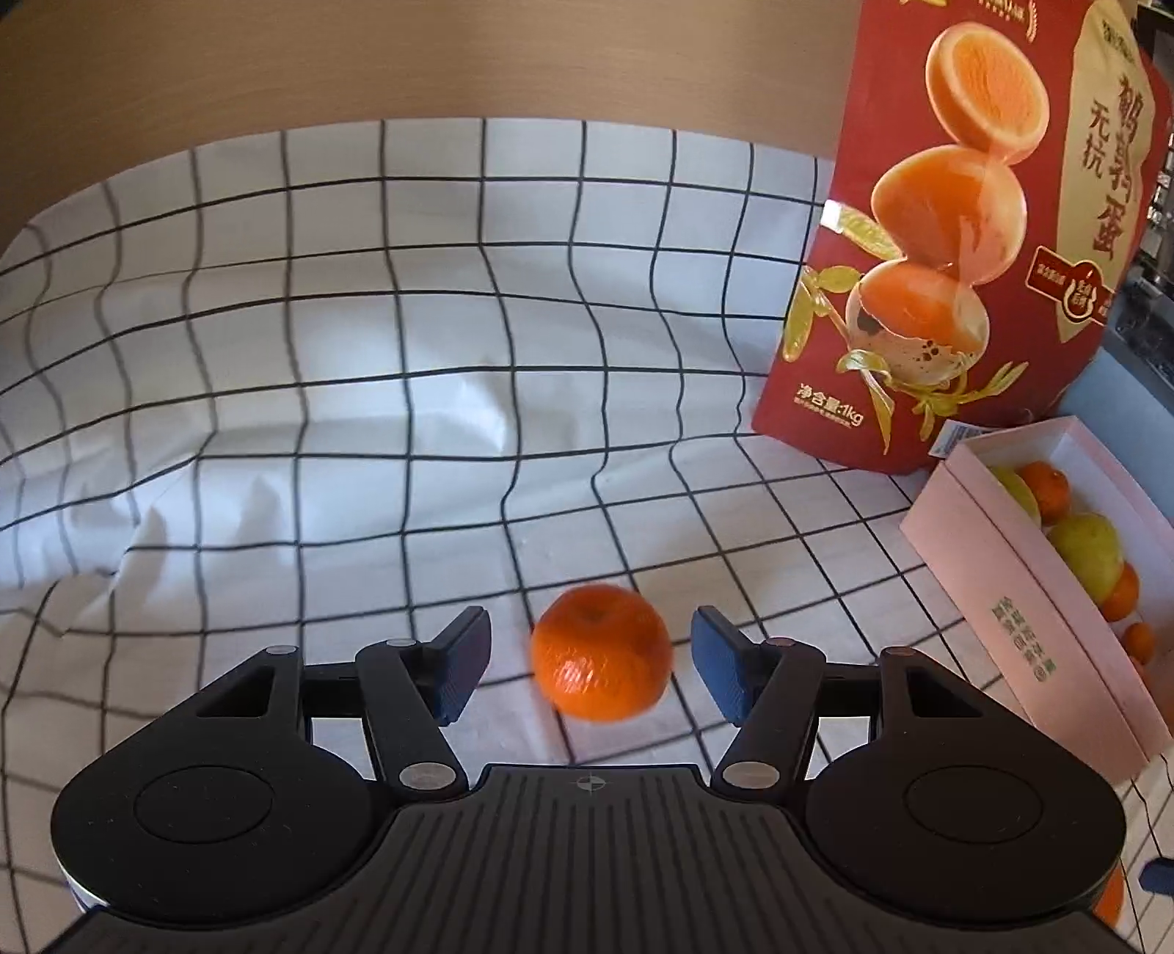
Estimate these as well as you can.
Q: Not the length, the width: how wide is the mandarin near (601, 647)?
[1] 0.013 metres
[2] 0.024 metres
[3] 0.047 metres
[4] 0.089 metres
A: 3
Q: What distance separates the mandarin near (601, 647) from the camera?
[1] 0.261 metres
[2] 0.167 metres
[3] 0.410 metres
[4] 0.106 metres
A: 2
